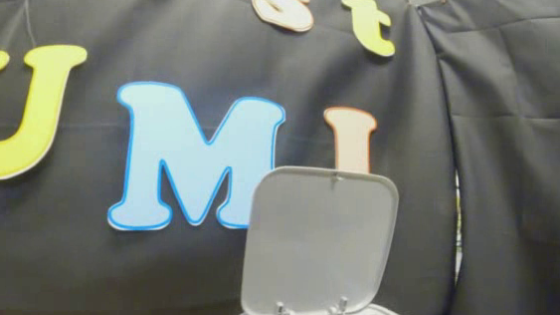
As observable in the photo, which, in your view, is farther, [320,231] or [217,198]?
[217,198]

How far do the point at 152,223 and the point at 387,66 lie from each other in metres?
0.86

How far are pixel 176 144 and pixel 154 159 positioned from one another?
56 mm

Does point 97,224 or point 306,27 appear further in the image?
point 306,27

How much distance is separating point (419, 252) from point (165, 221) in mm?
715

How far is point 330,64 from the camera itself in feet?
2.74

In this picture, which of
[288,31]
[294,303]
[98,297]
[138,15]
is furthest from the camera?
[288,31]

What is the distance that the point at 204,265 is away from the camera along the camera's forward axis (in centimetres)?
57.7

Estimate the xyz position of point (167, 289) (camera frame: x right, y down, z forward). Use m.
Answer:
(-0.216, 0.289, 0.540)

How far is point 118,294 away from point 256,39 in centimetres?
71.7

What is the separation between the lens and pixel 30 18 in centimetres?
49.9

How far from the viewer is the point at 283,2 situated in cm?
80.7

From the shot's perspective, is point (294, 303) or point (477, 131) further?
point (477, 131)

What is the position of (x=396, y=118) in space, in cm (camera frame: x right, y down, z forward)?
(35.6, -14.7, 92.8)

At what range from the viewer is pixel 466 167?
890 mm

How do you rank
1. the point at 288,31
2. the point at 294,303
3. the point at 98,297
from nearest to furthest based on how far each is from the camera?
1. the point at 294,303
2. the point at 98,297
3. the point at 288,31

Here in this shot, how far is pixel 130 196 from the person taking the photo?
544 millimetres

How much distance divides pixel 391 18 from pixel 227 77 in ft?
2.39

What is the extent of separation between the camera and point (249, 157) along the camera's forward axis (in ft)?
2.18

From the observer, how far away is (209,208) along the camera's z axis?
2.012ft

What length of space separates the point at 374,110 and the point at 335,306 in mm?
678

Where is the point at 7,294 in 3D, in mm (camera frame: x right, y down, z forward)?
(-528, 280, 393)

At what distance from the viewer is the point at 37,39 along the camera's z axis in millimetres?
506
